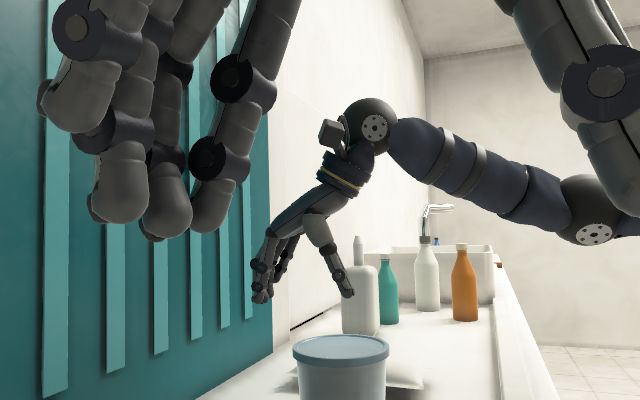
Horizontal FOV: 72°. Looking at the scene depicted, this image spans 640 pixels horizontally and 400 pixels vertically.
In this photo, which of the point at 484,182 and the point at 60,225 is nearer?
the point at 60,225

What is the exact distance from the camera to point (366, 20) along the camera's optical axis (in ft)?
7.69

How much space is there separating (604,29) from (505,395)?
0.59 m

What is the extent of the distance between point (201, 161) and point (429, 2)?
3869 millimetres

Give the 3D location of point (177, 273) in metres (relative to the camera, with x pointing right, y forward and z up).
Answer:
(-0.206, 0.640, -0.106)

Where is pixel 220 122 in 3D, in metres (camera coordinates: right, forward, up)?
(-0.030, 0.134, 0.023)

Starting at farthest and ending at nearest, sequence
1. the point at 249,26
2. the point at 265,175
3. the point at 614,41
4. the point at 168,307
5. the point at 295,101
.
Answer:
the point at 295,101 → the point at 265,175 → the point at 168,307 → the point at 249,26 → the point at 614,41

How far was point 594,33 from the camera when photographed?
3.82 inches

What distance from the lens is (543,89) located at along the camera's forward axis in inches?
170.61

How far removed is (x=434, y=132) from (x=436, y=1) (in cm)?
344.7

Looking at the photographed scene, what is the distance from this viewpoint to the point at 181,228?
12.4 cm

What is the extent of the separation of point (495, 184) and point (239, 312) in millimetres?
488

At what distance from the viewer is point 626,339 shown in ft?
13.08

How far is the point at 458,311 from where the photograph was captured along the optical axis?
114.4 centimetres

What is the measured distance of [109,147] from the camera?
4.13 inches

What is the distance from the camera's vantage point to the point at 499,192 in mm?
553

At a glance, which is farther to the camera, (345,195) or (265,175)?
(265,175)

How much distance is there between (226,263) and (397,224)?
178.3 cm

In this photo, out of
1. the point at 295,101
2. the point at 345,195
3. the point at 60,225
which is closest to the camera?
the point at 60,225

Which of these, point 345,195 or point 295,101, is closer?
point 345,195

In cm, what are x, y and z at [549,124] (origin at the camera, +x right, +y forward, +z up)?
(222.5, 429.9, 73.2)

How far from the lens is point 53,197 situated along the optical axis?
45.5 centimetres

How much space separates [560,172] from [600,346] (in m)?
1.64
